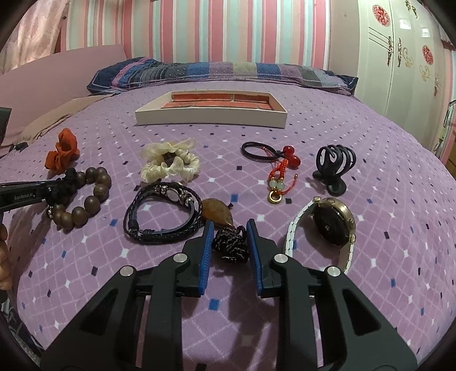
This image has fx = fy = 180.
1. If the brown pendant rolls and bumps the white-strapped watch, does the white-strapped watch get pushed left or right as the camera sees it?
right
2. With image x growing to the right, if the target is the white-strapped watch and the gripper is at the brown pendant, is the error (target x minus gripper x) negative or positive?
positive
